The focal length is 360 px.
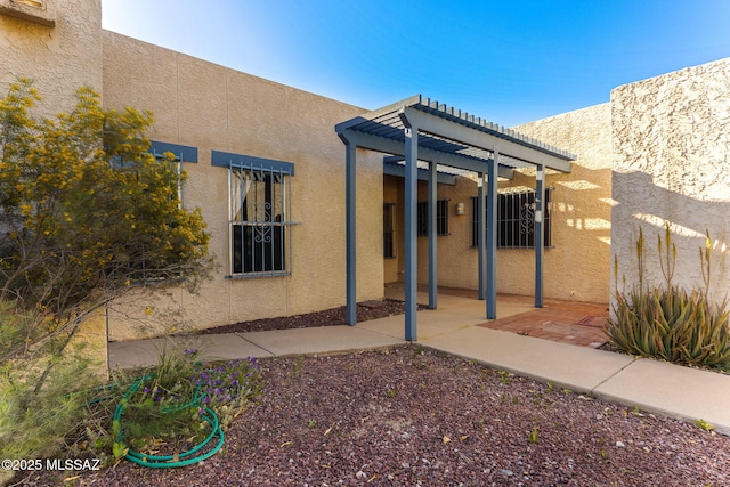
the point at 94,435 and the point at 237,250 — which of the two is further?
the point at 237,250

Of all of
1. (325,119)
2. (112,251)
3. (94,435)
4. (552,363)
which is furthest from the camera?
(325,119)

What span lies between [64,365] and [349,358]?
2649 millimetres

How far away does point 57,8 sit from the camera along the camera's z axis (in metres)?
3.20

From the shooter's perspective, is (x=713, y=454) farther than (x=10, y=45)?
No

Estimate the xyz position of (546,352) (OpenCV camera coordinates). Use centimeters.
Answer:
(220, 132, 439)

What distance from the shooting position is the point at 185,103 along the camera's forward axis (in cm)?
534

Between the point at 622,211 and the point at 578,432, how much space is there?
11.2 feet

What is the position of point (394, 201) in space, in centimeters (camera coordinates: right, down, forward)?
(90, -130, 1120)

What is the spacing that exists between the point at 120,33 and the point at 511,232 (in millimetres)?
8636

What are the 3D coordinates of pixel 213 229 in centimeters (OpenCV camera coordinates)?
(-232, -21, 559)

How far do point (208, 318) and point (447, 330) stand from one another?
144 inches

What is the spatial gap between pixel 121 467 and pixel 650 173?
611 cm

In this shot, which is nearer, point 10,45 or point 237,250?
point 10,45

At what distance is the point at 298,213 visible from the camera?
6543 millimetres

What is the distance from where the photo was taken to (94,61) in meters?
3.38

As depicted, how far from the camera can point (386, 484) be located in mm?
2123

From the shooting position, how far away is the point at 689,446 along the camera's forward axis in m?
2.48

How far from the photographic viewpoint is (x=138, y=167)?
2.92m

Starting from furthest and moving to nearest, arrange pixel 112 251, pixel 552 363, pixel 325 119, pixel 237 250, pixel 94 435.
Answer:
1. pixel 325 119
2. pixel 237 250
3. pixel 552 363
4. pixel 112 251
5. pixel 94 435

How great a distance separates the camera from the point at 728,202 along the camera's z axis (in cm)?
414

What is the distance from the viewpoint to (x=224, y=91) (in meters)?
5.72

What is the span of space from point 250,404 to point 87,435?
1.10 m
